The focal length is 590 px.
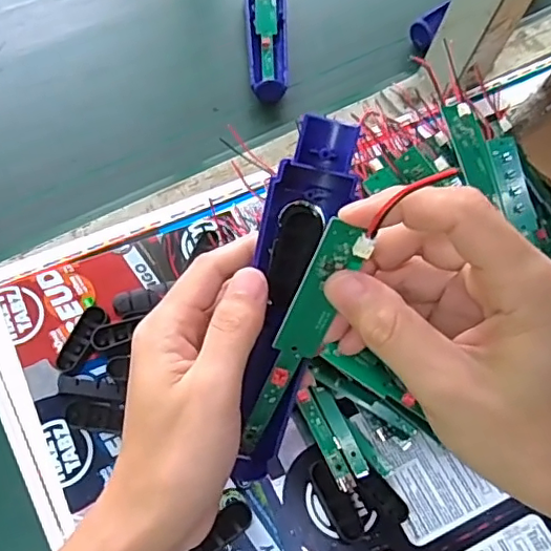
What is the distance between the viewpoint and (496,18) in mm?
452

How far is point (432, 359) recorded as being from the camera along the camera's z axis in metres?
0.221

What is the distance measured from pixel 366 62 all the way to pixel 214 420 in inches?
16.90

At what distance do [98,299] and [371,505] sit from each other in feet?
0.710

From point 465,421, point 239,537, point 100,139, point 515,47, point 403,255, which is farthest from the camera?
point 515,47

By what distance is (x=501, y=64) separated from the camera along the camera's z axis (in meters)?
0.551

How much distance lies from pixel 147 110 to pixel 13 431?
293mm

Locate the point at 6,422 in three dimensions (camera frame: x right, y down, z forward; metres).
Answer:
(-0.168, 0.092, 0.354)

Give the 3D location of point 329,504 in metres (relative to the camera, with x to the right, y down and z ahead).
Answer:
(0.031, 0.134, 0.344)

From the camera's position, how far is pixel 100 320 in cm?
37.4

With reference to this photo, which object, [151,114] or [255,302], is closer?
[255,302]

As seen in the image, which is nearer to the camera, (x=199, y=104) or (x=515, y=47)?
(x=199, y=104)

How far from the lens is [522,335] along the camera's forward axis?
21.2cm

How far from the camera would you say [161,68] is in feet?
1.674

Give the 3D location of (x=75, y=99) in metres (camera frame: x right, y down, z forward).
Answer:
(-0.175, -0.154, 0.500)

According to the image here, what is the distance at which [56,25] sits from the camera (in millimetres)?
520

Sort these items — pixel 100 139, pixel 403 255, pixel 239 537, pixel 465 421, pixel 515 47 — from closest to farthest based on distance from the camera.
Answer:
pixel 465 421 → pixel 403 255 → pixel 239 537 → pixel 100 139 → pixel 515 47

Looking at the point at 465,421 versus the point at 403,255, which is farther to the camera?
the point at 403,255

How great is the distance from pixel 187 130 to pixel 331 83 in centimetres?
14.4

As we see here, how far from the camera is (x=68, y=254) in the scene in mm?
399

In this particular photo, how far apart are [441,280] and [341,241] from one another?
0.163ft

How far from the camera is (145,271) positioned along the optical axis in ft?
1.330

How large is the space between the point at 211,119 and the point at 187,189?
89 mm
